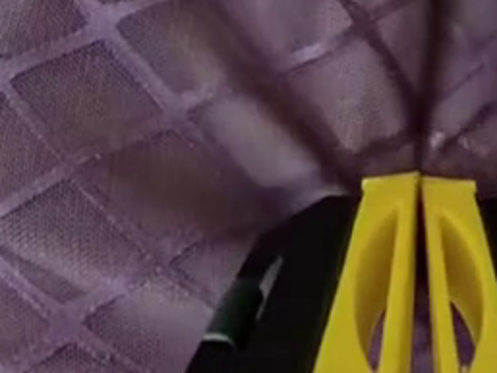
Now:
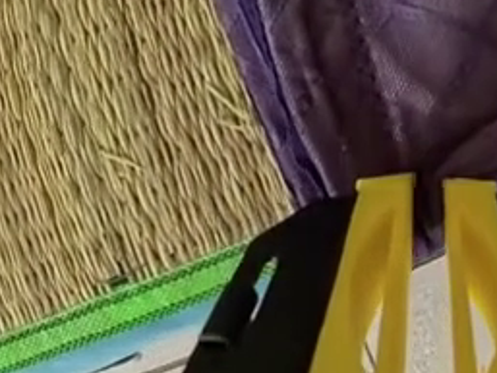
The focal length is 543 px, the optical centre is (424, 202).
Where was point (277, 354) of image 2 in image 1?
on the gripper
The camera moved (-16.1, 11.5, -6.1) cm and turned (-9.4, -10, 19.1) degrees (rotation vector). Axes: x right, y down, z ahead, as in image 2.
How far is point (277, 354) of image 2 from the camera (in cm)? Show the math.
Same point in image 1: it moves with the camera, so can't triangulate
Estimated depth ≈ 8.0 cm
